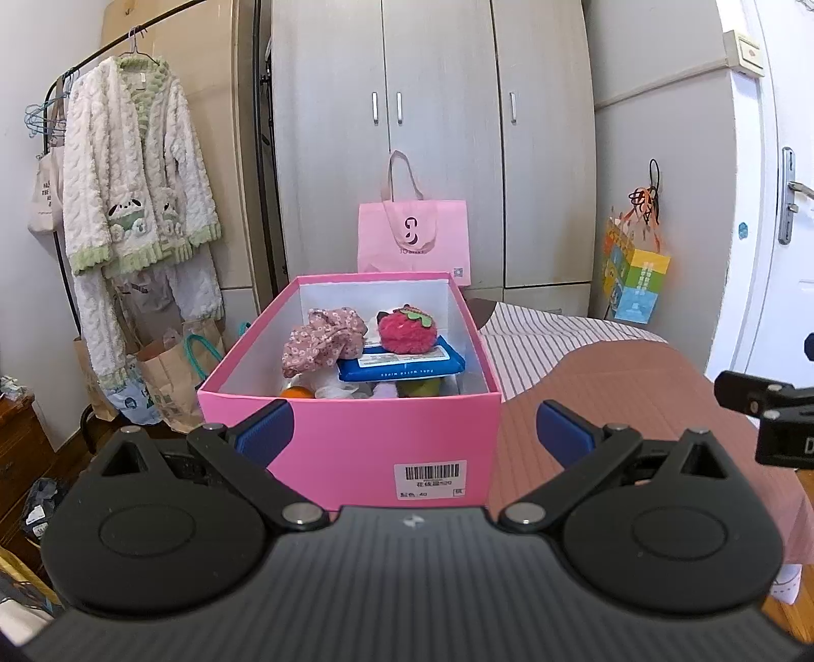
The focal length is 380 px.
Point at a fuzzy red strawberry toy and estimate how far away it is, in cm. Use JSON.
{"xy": [407, 331], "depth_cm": 37.3}
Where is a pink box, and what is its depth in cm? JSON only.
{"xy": [356, 448], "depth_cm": 23.6}
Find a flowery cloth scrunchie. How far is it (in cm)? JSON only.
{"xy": [326, 344], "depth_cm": 32.6}
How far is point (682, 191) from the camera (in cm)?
71.6
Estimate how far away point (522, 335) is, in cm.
55.6
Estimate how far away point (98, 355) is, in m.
0.773
